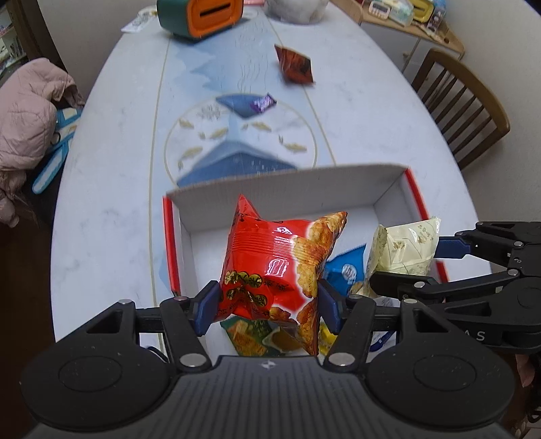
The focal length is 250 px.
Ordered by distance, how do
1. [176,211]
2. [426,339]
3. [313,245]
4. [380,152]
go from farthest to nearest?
[380,152] > [176,211] > [313,245] > [426,339]

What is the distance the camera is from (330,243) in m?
0.152

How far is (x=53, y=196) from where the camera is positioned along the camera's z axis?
2.085 ft

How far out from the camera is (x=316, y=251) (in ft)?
0.456

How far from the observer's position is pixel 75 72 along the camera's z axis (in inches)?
31.92

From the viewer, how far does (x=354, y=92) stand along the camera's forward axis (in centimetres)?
46.9

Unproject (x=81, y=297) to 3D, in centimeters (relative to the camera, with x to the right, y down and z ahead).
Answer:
(-26.8, 10.3, 28.2)

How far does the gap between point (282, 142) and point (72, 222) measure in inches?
14.58

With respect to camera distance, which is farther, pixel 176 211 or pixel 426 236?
pixel 176 211

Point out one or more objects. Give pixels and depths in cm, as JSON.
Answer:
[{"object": "table", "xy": [355, 128], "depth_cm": 42.7}, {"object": "purple candy bar", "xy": [264, 102], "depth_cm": 41.9}, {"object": "red chip bag", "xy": [271, 260], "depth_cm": 13.3}, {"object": "dark red packet", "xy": [294, 66], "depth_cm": 40.8}, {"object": "open box", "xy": [389, 189], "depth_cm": 31.6}]

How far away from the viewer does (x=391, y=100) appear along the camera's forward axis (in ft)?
1.554

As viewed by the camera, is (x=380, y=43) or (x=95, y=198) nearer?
(x=95, y=198)

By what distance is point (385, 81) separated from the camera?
1.649 ft

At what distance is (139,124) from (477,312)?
1.680ft

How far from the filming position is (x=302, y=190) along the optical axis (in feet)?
0.936

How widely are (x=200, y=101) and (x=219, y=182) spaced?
278 mm

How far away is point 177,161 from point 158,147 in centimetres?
5.0

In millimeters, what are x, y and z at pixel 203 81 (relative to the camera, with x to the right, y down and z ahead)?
(-130, -293, 446)
